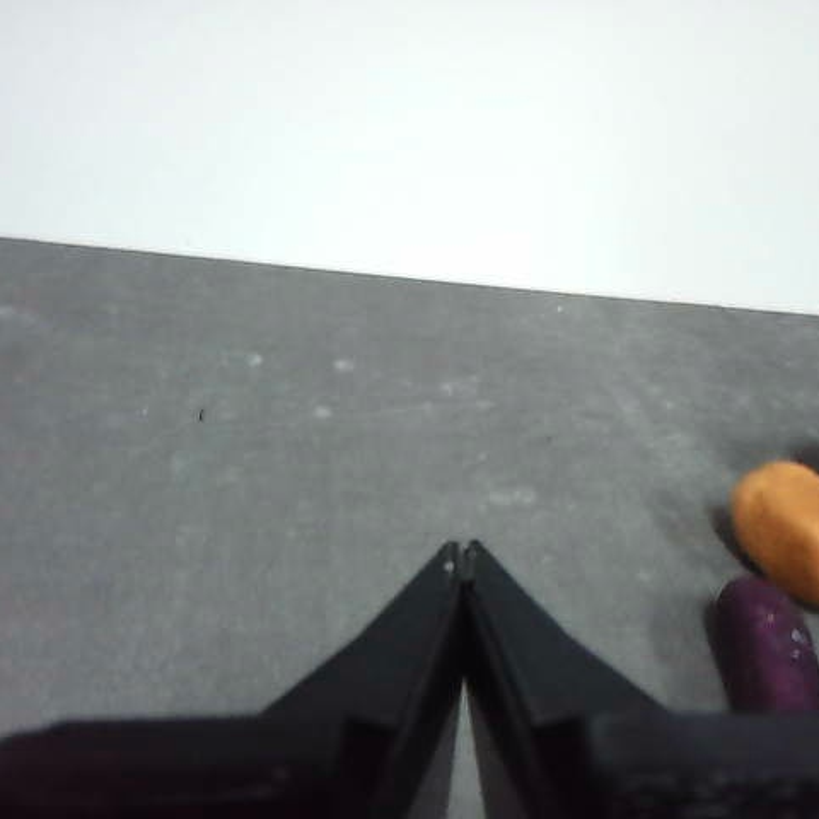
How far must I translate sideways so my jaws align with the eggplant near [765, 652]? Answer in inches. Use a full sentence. Measured sideways from the fingers, the position of the eggplant near [765, 652] is 5.3in to the right.
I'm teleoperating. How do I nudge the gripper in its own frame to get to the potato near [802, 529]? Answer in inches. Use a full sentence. In the end effector's own frame, reaching the potato near [802, 529] takes a move of 7.2in to the right, 5.3in down and 9.9in forward.
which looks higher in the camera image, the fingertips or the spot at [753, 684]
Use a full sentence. The fingertips are higher in the camera image.
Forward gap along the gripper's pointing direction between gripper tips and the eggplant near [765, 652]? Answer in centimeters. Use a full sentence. The forward offset of the eggplant near [765, 652] from the gripper's fingertips along the gripper's pointing direction is 17.2cm.
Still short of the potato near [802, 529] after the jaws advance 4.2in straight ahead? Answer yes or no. yes
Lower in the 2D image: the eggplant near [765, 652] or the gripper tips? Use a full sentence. The eggplant near [765, 652] is lower in the 2D image.
